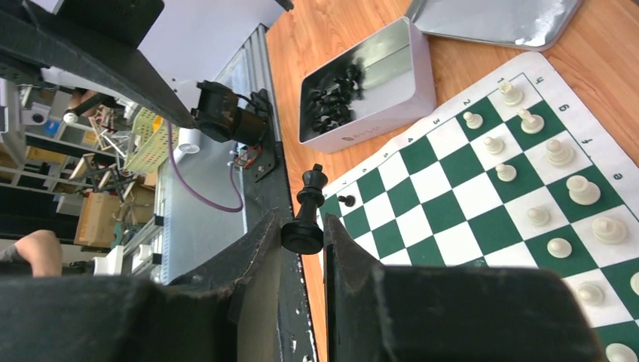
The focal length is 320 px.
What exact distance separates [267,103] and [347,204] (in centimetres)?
31.5

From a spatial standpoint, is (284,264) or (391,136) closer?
(391,136)

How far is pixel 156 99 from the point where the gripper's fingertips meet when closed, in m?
0.11

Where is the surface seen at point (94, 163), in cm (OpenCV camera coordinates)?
(-246.1, -17.7, 355.7)

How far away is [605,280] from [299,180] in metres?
0.39

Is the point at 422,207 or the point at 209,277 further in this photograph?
the point at 422,207

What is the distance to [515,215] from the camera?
0.958 ft

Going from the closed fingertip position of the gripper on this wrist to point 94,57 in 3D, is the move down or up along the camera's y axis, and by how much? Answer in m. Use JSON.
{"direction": "up", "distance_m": 0.083}

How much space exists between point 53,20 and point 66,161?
492.9 cm

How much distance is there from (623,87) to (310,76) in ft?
1.18

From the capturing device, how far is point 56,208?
13.694ft

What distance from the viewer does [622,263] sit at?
23.5 centimetres

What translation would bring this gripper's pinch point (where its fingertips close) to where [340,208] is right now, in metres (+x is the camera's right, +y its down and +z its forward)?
(0.040, 0.022, 0.296)

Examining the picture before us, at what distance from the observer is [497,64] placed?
0.34 meters

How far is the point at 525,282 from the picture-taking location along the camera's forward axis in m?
0.03

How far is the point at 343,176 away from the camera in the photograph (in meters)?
0.46

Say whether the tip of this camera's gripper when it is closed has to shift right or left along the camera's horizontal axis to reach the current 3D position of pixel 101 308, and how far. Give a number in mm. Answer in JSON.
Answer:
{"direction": "left", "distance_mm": 16}

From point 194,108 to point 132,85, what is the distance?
14.04 inches

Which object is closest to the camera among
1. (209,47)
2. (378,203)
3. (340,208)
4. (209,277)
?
(209,277)

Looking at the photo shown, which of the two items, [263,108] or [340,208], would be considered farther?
[263,108]

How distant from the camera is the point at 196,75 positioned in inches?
33.86

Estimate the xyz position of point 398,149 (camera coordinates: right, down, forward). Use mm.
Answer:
(101, -36, 398)

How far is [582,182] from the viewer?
25.9 cm

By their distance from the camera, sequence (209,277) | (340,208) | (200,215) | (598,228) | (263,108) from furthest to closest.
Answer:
(200,215), (263,108), (340,208), (598,228), (209,277)

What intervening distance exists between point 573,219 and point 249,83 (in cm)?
65.2

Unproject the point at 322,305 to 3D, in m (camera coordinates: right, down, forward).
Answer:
(0.008, 0.169, 0.430)

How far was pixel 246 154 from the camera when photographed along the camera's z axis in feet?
2.15
